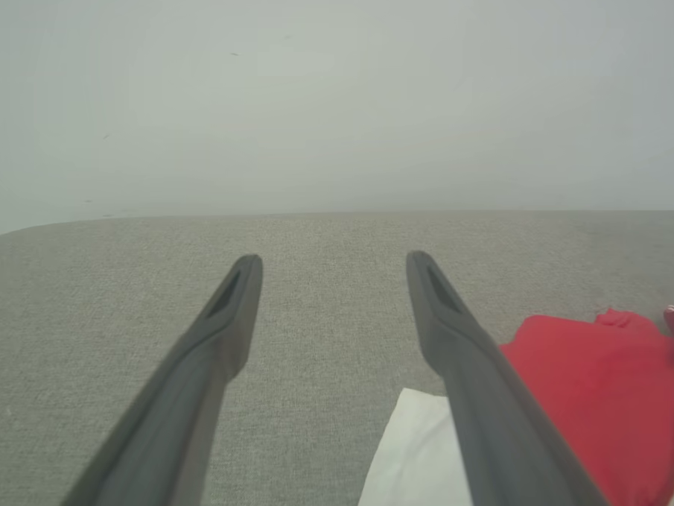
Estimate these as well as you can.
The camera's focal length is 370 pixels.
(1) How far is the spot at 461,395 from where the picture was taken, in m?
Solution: 0.070 m
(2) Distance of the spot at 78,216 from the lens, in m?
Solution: 0.626 m
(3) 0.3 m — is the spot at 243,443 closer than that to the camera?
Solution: Yes
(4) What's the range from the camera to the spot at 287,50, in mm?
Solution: 498 mm
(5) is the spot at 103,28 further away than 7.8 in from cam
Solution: Yes
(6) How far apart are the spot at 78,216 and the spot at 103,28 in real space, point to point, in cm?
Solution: 31.3 cm
